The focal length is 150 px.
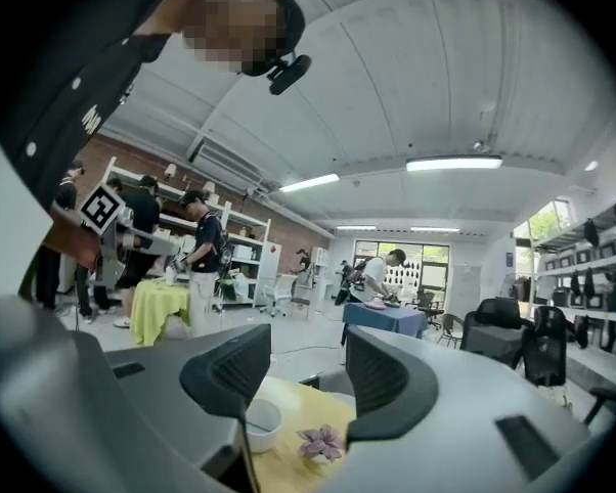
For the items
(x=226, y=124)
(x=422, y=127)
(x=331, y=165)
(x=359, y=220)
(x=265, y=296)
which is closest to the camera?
(x=422, y=127)

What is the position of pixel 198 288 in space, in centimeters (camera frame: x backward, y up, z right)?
(-134.9, -43.0, -111.9)

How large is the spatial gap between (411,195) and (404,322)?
259.9 cm

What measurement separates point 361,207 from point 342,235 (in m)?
2.352

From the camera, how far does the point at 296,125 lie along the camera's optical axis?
1847mm

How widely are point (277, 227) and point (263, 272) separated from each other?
1.585 metres

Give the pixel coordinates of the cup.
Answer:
(260,420)

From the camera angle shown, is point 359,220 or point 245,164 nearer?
point 245,164

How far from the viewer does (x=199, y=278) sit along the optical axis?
4.438 ft

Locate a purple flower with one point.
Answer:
[319,443]

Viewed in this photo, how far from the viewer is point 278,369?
1.356m

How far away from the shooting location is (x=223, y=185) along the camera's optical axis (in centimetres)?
310.0

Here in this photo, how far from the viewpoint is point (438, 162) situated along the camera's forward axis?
1.341m

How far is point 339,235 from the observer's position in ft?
20.776

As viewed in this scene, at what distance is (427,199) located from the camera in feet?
8.912

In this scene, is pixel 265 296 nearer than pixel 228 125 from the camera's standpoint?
No

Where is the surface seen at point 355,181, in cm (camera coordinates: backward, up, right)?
(-289.0, 130.1, 94.9)

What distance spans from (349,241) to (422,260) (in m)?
2.744

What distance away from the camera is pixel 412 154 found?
178.7 cm
